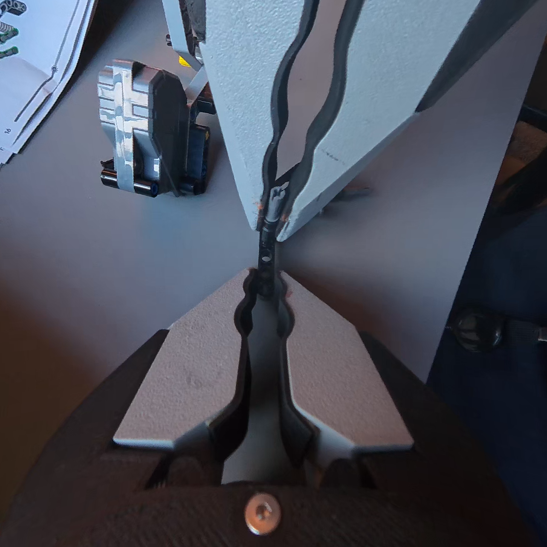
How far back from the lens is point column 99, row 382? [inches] roughly 5.2 inches
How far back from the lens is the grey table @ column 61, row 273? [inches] roughly 5.7 inches
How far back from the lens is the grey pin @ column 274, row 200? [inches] roughly 4.6 inches
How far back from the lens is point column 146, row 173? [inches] roughly 5.5 inches
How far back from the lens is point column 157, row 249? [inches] roughly 6.1 inches
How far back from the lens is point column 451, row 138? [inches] roughly 7.8 inches
